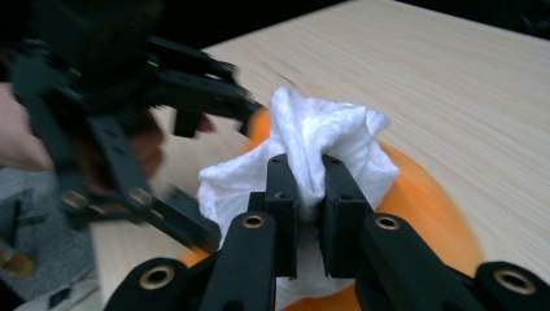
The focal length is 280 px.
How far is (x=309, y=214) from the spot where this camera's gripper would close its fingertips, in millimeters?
26

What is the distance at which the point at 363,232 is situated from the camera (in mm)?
66

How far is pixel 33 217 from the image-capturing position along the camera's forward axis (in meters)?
1.123

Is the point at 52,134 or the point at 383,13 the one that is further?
the point at 383,13

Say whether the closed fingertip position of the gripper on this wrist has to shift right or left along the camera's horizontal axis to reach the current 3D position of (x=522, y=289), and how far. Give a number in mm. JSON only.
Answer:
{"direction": "right", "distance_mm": 36}

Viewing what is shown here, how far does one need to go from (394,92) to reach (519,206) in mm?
172

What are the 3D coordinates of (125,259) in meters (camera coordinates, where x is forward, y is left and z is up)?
(0.214, 0.114, -0.079)

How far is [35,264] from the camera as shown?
97.5cm

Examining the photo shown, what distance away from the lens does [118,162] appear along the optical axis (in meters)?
0.121

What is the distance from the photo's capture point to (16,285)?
36.53 inches

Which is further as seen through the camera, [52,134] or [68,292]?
[68,292]

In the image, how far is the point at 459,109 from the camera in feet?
0.987

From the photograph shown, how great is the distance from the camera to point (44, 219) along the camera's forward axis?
1108 mm

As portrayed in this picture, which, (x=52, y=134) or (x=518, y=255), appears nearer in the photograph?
(x=52, y=134)

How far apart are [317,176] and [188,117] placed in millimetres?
119

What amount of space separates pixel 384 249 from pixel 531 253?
0.673 ft

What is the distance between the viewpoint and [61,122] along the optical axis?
0.416 feet

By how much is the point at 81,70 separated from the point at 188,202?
81mm

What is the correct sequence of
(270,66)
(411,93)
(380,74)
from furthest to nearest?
(270,66) → (380,74) → (411,93)

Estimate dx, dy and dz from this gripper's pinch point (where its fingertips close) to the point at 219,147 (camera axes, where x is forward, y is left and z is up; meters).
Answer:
(0.185, 0.066, 0.018)

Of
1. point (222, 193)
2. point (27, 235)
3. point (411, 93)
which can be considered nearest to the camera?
point (222, 193)

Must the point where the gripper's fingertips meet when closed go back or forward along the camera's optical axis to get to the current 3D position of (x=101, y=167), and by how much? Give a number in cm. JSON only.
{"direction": "forward", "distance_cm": 2.1}

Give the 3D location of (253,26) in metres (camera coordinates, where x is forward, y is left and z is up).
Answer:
(0.588, 0.043, 0.272)

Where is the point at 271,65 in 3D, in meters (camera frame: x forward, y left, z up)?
(0.412, 0.003, 0.133)

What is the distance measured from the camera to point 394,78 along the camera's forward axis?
357mm

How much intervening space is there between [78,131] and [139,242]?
12.3 cm

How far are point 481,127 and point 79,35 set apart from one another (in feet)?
1.088
